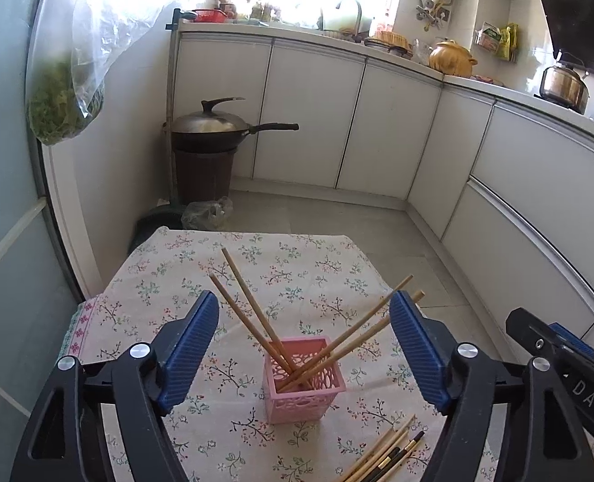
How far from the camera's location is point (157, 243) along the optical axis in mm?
538

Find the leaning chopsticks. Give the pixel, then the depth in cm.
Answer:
(257,312), 27.1 cm

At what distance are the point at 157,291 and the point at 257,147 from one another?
0.921 m

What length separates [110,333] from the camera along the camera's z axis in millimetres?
345

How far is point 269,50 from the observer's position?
3.095 feet

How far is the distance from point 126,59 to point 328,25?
1141 millimetres

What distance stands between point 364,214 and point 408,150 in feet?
1.289

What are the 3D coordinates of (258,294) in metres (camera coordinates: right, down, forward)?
(-0.066, 0.092, 0.474)

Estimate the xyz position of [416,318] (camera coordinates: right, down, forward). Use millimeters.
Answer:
(47, 31, 100)

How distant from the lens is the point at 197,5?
927 millimetres

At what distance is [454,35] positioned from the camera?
120.8 cm

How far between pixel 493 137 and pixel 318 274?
820 mm

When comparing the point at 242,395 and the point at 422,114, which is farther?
the point at 422,114

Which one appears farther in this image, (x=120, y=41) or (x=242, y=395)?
(x=242, y=395)

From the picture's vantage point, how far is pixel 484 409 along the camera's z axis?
0.054m

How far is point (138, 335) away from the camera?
361 millimetres

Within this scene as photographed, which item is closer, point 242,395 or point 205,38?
point 242,395

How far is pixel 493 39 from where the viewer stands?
3.158 feet

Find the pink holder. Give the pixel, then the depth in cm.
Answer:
(303, 381), 29.7 cm

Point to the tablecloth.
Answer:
(197, 271)
